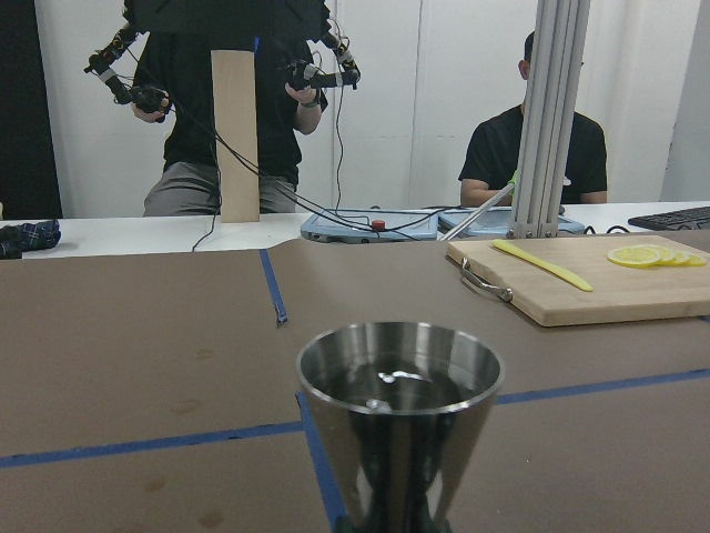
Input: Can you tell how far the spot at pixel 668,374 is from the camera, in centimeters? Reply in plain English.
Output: Relative to the camera, the spot at pixel 668,374 sits at a depth of 39.7 cm.
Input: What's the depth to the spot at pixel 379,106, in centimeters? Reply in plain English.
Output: In this image, the depth of the spot at pixel 379,106 is roughly 258.0 cm.
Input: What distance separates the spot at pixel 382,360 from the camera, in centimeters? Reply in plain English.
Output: The distance from the camera to the spot at pixel 382,360 is 14.2 cm.
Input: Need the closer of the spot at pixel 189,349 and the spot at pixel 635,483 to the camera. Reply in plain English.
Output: In the depth comparison of the spot at pixel 189,349 and the spot at pixel 635,483, the closer one is the spot at pixel 635,483.
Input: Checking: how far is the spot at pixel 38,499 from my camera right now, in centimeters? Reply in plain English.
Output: From the lens, the spot at pixel 38,499 is about 26.0 cm away.
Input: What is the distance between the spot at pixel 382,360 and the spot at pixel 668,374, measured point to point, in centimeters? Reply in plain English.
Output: Measured point to point, the spot at pixel 382,360 and the spot at pixel 668,374 are 35.1 cm apart.
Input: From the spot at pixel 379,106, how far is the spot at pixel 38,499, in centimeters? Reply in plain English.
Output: As the crow flies, the spot at pixel 379,106 to the spot at pixel 38,499 is 251.6 cm.
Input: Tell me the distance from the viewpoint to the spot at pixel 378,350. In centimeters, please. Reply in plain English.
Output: The camera sees the spot at pixel 378,350 at a depth of 14.2 cm.
